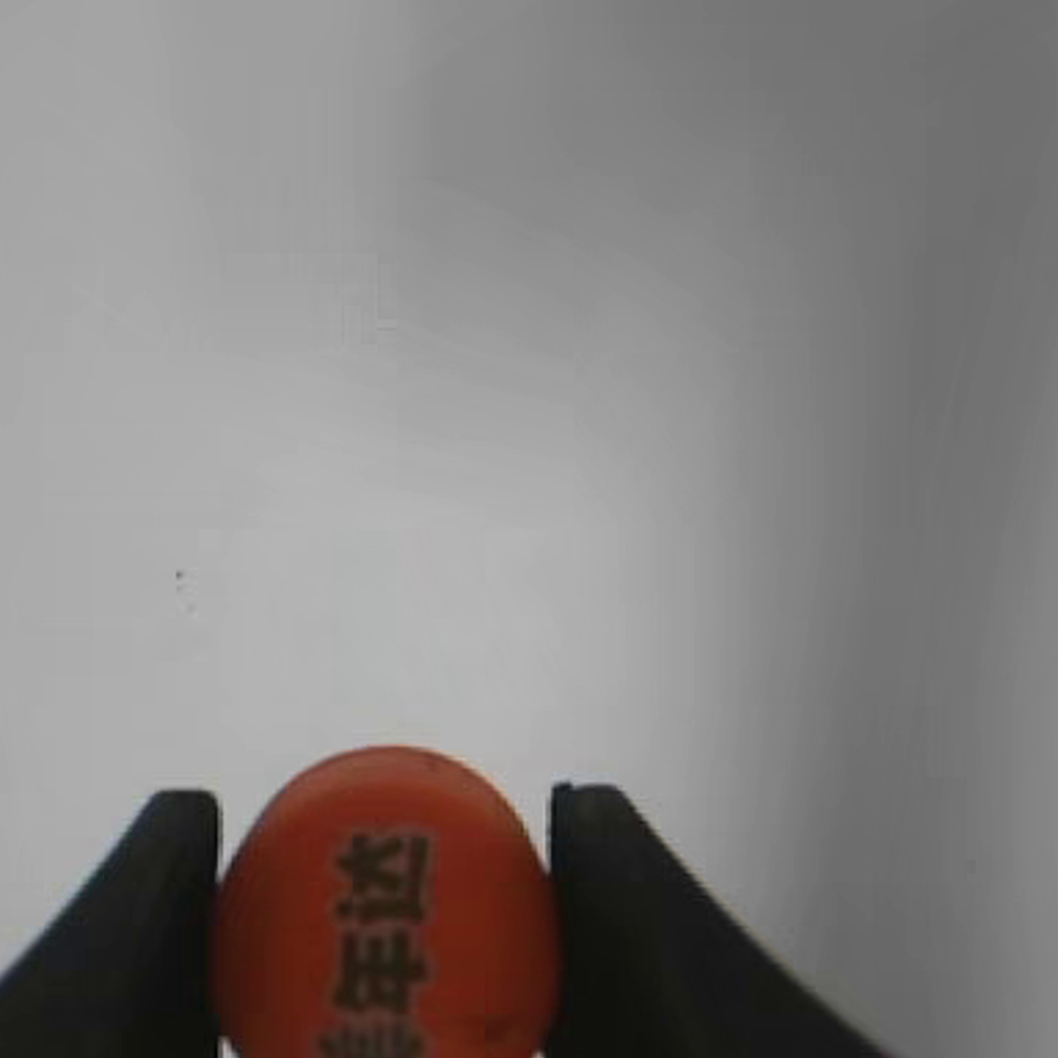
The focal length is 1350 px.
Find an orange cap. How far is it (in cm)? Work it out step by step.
Position in the image: (384, 943)
Edges: (217, 952), (556, 934)
Apparent size = √((556 - 217)² + (952 - 934)²) = 339 px
True size ≈ 2.6 cm
Depth = focal length · true size / apparent size = 1350 · 2.6 / 339 = 10.4 cm
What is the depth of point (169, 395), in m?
0.244
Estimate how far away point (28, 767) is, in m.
0.270
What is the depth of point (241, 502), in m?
0.248
